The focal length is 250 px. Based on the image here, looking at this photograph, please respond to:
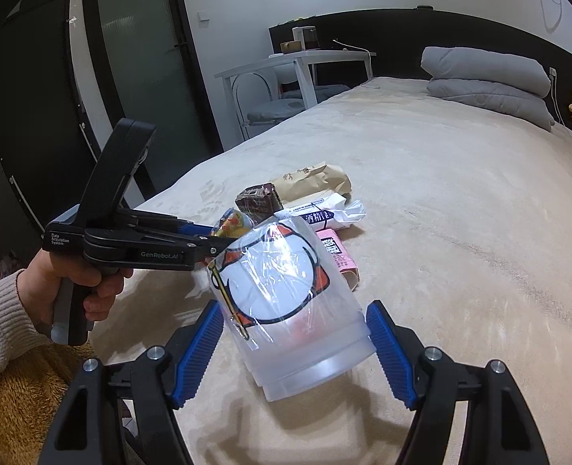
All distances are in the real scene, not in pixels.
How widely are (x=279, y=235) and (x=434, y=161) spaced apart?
37.5 cm

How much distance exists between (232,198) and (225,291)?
11.17 inches

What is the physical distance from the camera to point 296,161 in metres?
0.41

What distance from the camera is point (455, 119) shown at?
1.811 feet

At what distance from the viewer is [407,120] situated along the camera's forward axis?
54.8 centimetres

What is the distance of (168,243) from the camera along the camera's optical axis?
151 millimetres

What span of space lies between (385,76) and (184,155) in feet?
5.02

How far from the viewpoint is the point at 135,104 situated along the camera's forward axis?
1105 millimetres

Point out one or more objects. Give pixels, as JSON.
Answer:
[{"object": "white side table", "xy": [308, 66]}, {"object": "clear printed plastic cup", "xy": [292, 311]}]

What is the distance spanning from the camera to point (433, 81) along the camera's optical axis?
2.800ft

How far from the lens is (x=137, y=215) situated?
198mm

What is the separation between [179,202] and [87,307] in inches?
11.07

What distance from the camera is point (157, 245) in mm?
144

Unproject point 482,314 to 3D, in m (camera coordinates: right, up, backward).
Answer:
(0.166, -0.067, -0.149)

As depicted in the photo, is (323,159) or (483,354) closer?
(483,354)

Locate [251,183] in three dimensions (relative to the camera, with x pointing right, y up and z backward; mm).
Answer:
(-55, 78, -379)

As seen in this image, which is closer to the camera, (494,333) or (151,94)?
(494,333)

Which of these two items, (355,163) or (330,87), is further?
(330,87)
